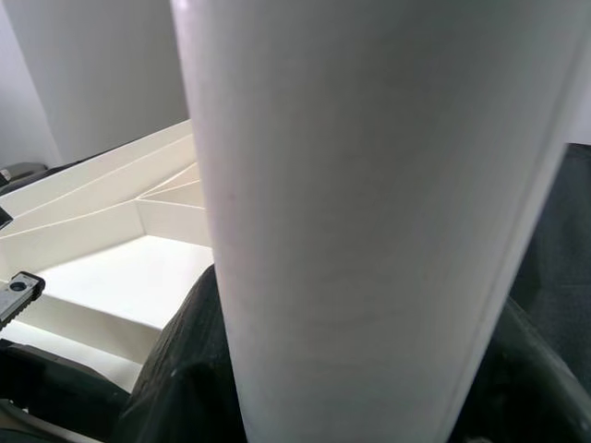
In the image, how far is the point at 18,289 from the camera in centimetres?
17.1

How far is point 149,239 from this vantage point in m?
0.30

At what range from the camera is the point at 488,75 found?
1.67 inches

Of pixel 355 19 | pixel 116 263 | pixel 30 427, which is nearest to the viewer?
pixel 355 19

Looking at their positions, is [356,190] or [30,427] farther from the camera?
[30,427]

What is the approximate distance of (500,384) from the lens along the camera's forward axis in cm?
5.9

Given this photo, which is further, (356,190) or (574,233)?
(574,233)

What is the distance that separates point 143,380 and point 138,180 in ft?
1.14

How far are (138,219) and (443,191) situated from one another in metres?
0.30

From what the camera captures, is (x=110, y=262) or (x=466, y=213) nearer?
(x=466, y=213)

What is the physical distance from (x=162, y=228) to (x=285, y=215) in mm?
270

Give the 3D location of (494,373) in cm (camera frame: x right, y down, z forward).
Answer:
(3.2, 2.5, 5.9)

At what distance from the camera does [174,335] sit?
2.50 inches

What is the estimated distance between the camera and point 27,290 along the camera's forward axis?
170mm

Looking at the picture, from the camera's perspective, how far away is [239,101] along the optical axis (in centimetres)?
4.7

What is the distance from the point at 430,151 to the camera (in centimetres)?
4.6

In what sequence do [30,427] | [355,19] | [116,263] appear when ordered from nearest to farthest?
[355,19]
[30,427]
[116,263]

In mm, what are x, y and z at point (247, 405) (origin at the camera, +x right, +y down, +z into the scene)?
(-8, 31, 61)

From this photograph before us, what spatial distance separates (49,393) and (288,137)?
0.17m

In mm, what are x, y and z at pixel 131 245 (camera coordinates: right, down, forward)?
(-126, 21, 289)

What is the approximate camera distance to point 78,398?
15.7 cm

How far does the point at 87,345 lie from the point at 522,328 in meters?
0.23
